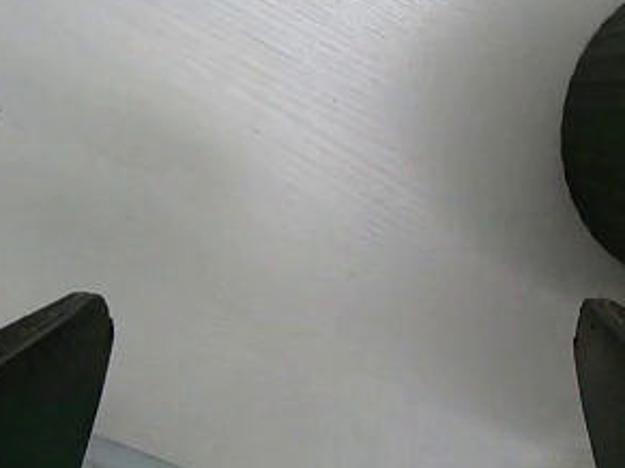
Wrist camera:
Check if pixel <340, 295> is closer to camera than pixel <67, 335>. no
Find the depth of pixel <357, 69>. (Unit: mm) approx. 444 millimeters
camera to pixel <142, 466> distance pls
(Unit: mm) approx. 454 millimeters
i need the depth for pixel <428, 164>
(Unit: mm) approx. 458 millimeters
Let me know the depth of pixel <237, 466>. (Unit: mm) approx. 463 millimeters
